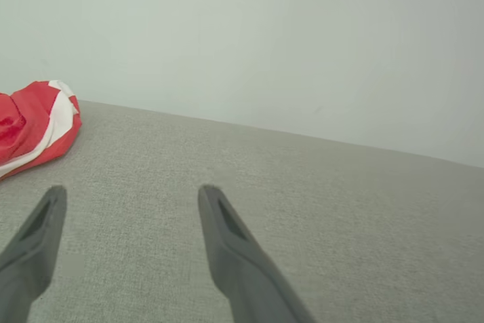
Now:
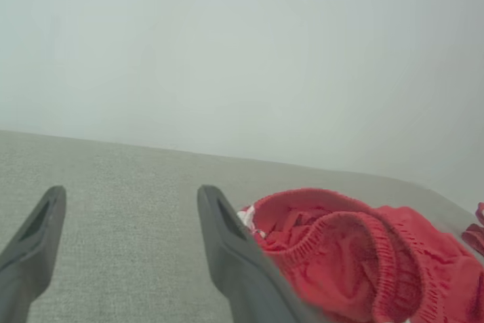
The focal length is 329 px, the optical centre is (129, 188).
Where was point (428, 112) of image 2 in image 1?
out of view
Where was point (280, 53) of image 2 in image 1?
[443, 40]
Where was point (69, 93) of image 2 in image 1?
[211, 81]
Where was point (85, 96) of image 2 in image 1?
[226, 83]
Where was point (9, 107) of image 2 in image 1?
[155, 93]
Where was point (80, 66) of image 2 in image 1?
[224, 56]
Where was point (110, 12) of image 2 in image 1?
[259, 4]
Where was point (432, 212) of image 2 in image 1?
out of view
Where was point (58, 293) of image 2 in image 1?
hidden
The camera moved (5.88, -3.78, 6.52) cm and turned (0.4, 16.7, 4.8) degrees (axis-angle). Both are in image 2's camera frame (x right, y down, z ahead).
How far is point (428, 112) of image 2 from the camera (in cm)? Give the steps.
Match in image 1: out of view, so can't triangulate
Estimated depth ~ 70.9 cm
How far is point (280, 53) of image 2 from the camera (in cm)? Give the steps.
Match in image 1: (443, 40)
Lens distortion: too large to triangulate
Estimated depth ~ 60.6 cm
